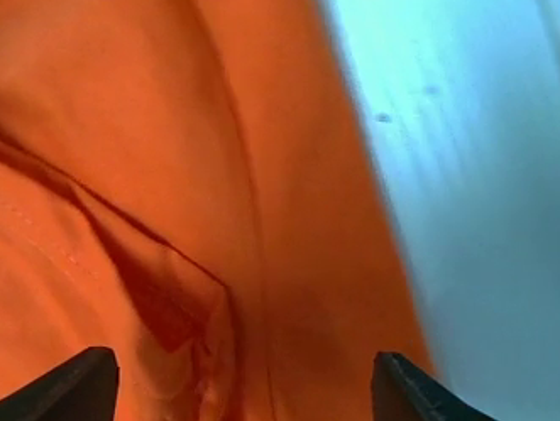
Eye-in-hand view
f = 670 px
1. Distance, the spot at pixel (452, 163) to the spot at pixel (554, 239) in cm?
2.9 centimeters
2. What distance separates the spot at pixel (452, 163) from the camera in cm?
16.0 centimeters
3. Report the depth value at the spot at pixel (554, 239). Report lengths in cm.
15.5 centimeters
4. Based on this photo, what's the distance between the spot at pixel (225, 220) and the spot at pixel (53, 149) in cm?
5.3 centimeters
